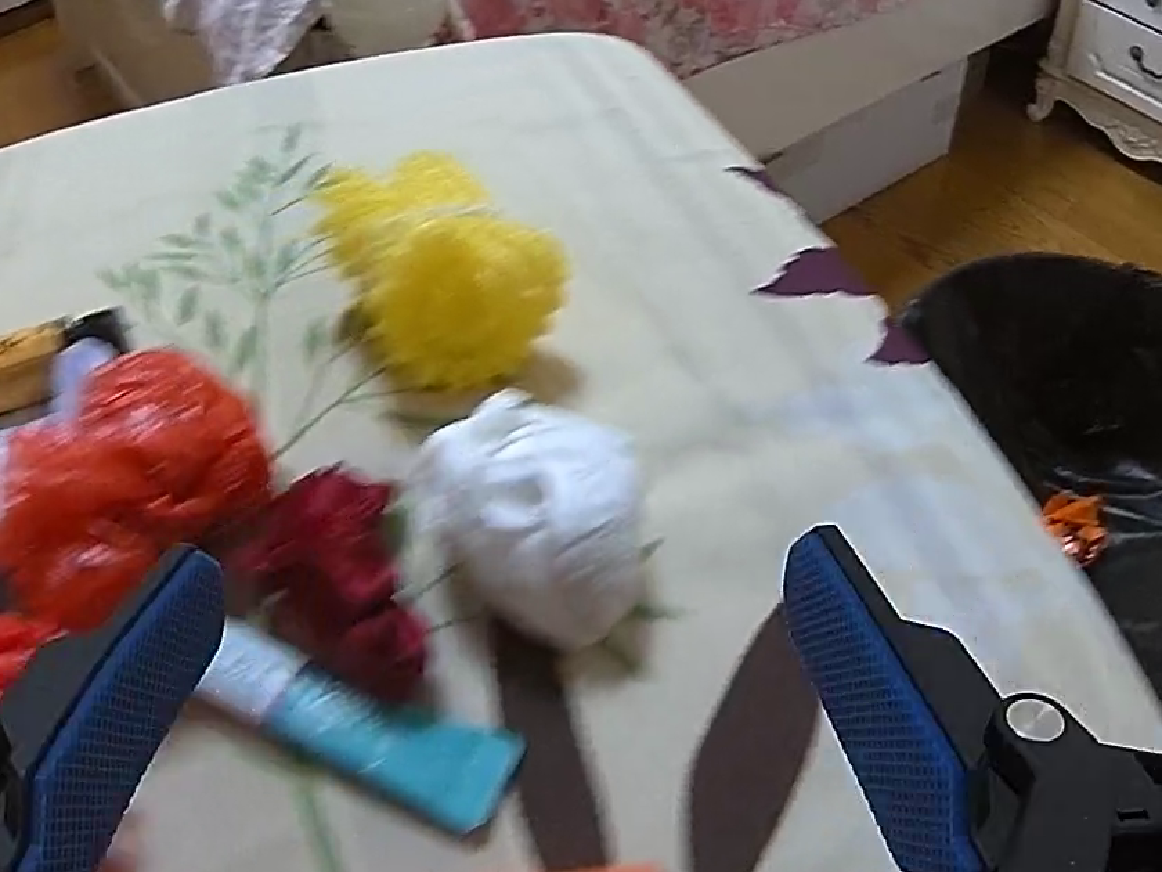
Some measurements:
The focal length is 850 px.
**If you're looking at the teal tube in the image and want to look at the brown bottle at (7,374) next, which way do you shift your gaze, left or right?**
Left

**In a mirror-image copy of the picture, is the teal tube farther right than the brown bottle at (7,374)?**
No

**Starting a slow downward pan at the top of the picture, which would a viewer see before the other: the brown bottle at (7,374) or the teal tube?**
The brown bottle

